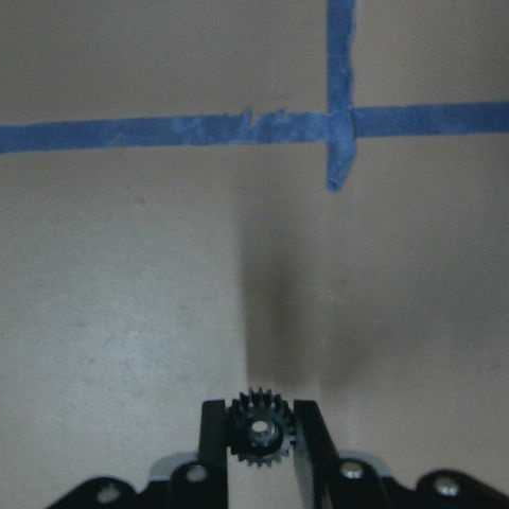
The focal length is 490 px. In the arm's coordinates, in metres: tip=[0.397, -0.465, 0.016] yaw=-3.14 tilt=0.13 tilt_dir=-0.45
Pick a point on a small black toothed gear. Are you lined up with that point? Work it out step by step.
Small black toothed gear: pixel (261, 428)
Where the gripper would land: (259, 432)
Offset right in the picture ≈ 0.001 m
Offset up in the picture ≈ 0.006 m
Picture right, in the arm's axes = (cos(yaw), sin(yaw)) = (cos(-3.14), sin(-3.14)) = (-1.000, -0.002)
Picture up, in the arm's axes = (-sin(yaw), cos(yaw)) = (0.002, -1.000)
Move = offset right * picture right + offset up * picture up = 0.001 * (-1.000, -0.002) + 0.006 * (0.002, -1.000) = (-0.001, -0.006) m
Goal = tip + move = (0.397, -0.465) + (-0.001, -0.006) = (0.396, -0.471) m
Distance to move = sqrt((-0.001)^2 + (-0.006)^2) = 0.006 m
Lined up (within 0.02 m)? 0.006 < 0.02, so yes
